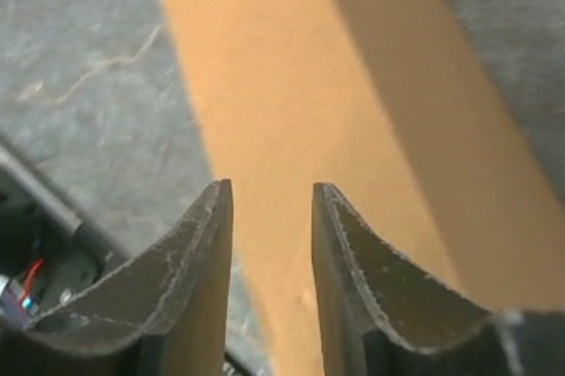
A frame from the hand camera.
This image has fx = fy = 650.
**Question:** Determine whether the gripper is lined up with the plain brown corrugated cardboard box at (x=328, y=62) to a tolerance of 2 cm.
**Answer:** no

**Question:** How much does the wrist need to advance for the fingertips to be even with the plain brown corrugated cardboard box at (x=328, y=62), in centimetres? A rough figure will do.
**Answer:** around 7 cm

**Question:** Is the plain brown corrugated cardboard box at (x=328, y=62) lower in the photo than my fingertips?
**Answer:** no

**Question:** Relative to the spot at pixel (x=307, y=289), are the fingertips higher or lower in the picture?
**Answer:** higher

